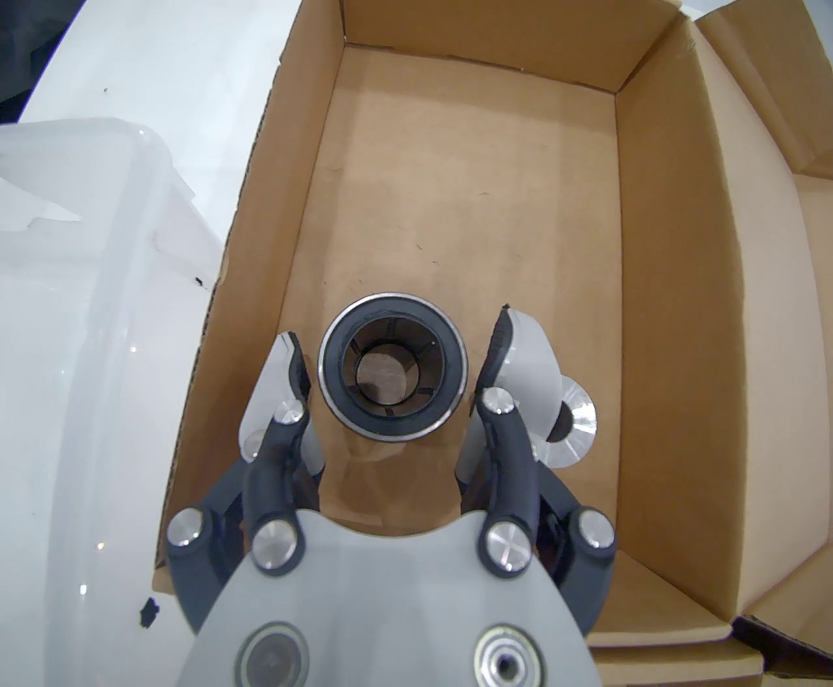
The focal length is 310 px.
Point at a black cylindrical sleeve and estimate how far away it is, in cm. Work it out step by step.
Pixel: (335, 380)
Endpoints: (392, 293), (392, 442)
Span in pixels = 442 - 293 = 149 px
Real span ~ 5.1 cm
Distance from the camera = focal length * real span / span in pixels = 310 * 5.1 / 149 = 10.6 cm
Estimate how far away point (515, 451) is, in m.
0.075
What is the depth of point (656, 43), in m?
0.180
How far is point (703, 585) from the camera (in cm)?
11.5
